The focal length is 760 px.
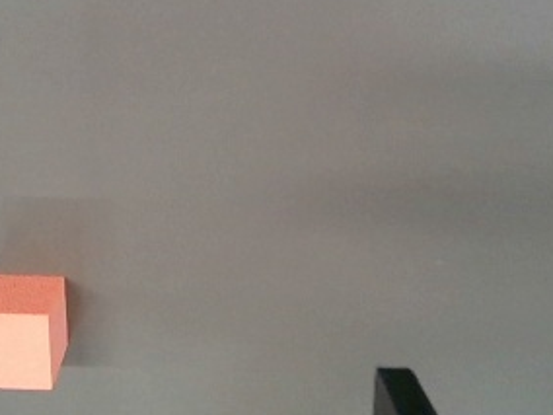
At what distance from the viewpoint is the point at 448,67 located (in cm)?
54.7

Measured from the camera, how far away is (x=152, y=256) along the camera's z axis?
58.9 centimetres

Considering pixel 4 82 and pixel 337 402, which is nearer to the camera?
pixel 4 82

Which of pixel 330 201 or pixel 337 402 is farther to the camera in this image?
pixel 337 402

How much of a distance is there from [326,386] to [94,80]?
31.4 cm

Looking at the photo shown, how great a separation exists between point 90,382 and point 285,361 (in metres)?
0.161

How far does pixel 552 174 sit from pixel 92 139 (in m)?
0.345

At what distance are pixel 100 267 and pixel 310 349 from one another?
0.596 ft

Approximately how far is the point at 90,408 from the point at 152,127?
251mm

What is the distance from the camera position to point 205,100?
21.34 inches

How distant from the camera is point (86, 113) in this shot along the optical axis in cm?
53.9

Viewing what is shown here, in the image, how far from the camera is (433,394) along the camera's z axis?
65.8 cm

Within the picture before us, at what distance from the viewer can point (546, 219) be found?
0.601 metres

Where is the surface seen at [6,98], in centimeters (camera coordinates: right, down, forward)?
(-19.7, -7.9, 53.0)

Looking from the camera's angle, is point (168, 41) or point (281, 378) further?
point (281, 378)

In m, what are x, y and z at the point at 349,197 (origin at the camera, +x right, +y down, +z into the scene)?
(0.054, -0.009, 0.582)

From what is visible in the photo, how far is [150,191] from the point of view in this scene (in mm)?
567

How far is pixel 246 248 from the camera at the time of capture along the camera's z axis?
23.31 inches

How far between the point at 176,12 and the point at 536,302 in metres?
0.364

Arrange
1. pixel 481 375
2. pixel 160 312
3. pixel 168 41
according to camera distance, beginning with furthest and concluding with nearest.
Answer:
pixel 481 375
pixel 160 312
pixel 168 41

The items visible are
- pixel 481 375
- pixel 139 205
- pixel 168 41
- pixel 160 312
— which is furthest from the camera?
pixel 481 375

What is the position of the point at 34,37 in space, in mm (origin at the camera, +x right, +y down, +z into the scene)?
(-173, -120, 513)

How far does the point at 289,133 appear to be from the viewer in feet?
1.828
